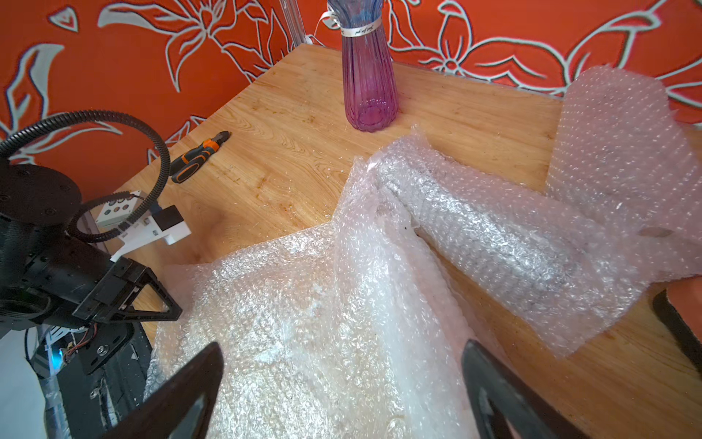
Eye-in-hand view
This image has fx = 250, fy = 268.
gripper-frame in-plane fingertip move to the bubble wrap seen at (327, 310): Left by 0.02m, down by 0.17m.
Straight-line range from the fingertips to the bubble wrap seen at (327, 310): 0.25m.
